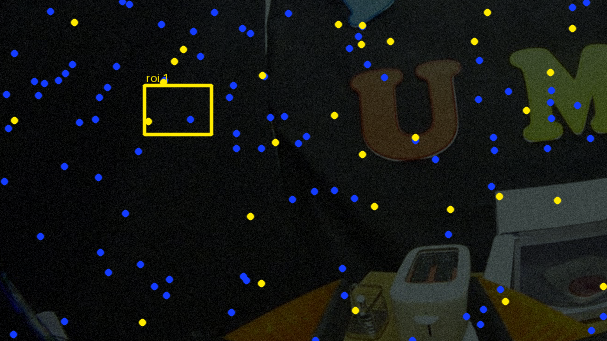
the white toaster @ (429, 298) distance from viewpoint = 34.8 centimeters
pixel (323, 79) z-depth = 81.6 centimeters
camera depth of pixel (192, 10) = 71.0 centimeters
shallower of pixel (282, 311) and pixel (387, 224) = Pixel (282, 311)
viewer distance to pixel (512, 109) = 58.1 centimeters
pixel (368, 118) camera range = 76.6 centimeters
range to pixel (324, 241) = 87.2 centimeters
